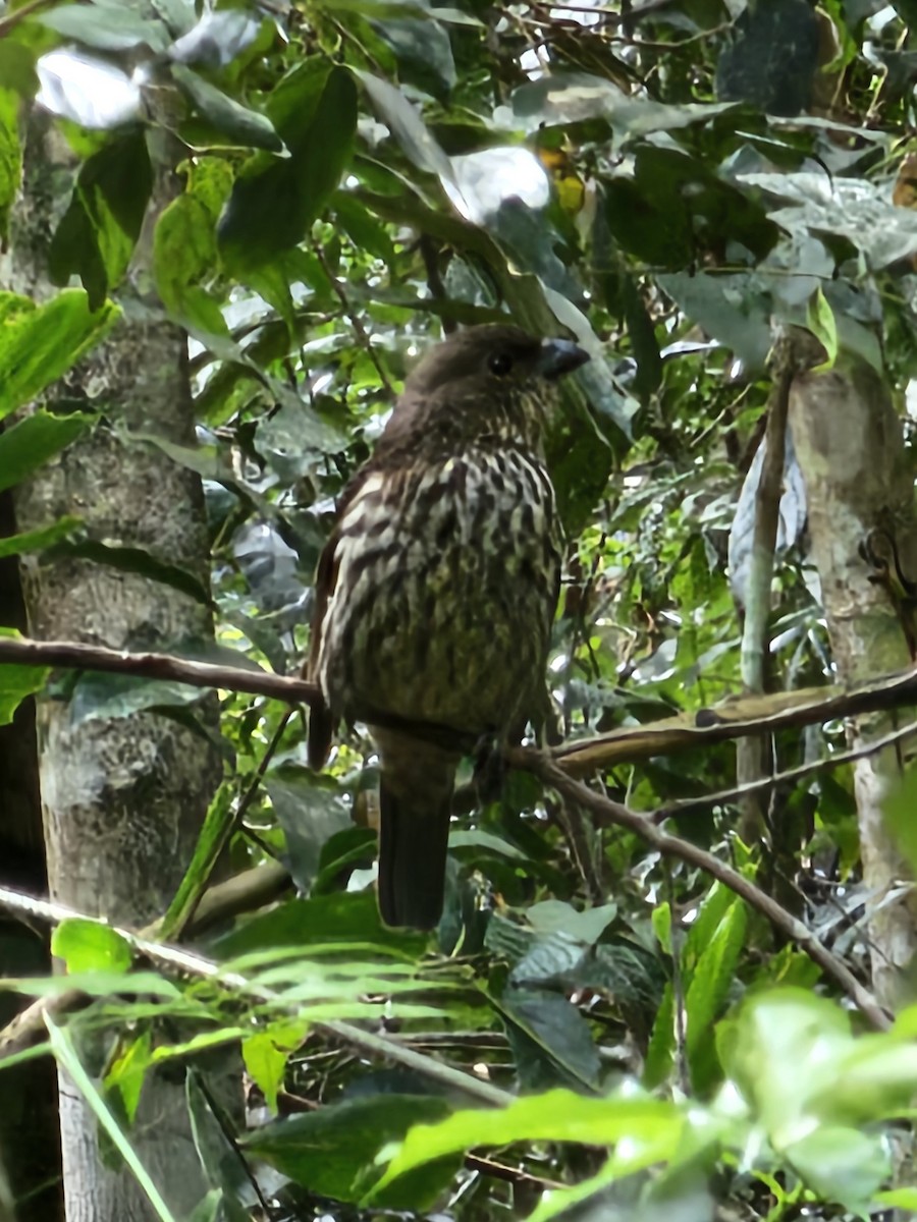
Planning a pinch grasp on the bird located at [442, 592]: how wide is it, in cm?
10.7 cm
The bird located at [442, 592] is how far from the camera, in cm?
Roughly 102.9 cm from the viewpoint.
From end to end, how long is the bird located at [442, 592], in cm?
My estimate is 27.7 cm.
